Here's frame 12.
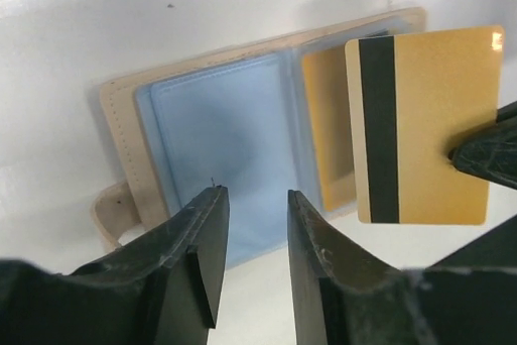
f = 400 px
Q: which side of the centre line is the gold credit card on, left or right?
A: right
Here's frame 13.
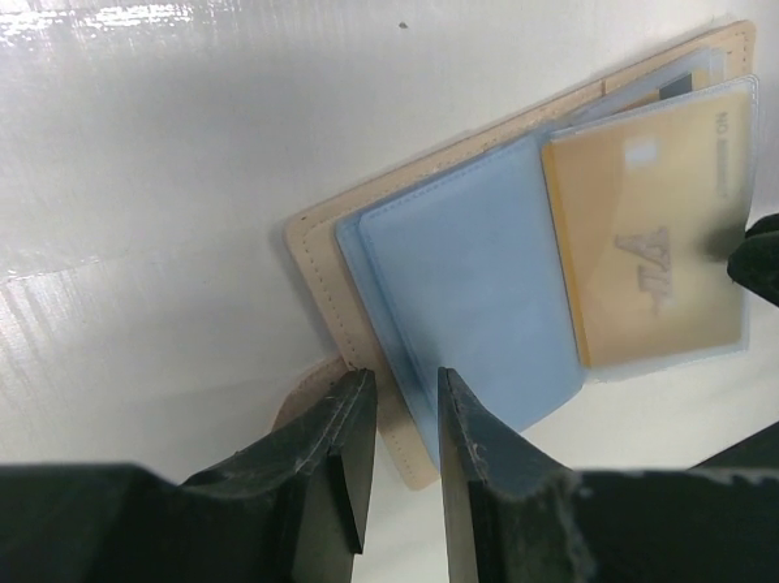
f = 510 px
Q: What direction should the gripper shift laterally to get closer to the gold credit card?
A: right
